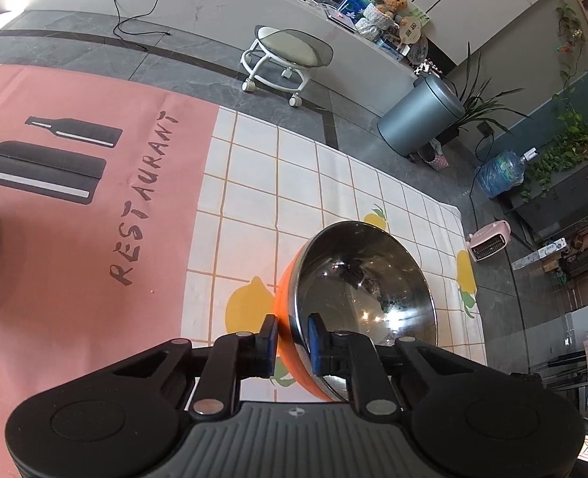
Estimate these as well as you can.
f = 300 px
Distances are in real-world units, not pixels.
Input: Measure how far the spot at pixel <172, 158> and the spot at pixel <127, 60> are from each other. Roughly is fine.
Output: The distance is about 857 mm.
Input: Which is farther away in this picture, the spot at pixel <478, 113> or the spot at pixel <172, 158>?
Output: The spot at pixel <478, 113>.
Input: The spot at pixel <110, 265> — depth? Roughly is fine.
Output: 165 mm, roughly.
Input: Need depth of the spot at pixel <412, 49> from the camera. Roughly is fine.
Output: Roughly 1153 mm.
